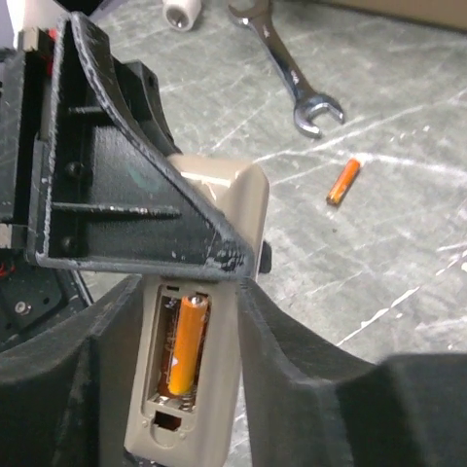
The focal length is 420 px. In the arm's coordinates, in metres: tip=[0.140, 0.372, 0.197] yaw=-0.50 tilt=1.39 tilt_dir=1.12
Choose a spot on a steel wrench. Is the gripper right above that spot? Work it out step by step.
Steel wrench: pixel (315, 102)
Going straight down, the gripper lands at: (203, 303)
Gap right in the image ~ 0.065 m
Gap up in the image ~ 0.243 m
Image right, in the arm's axes = (cos(yaw), sin(yaw)) = (cos(-0.50), sin(-0.50)) = (0.878, -0.479)
Image up, in the arm's axes = (-sin(yaw), cos(yaw)) = (0.479, 0.878)
Move = gap right * image right + gap up * image up = 0.065 * (0.878, -0.479) + 0.243 * (0.479, 0.878) = (0.173, 0.182) m
New position = tip + move = (0.140, 0.372) + (0.173, 0.182) = (0.313, 0.554) m
Length of the move = sqrt(0.173**2 + 0.182**2) = 0.251 m
Lined up (within 0.02 m)? 0.251 >= 0.02, so no
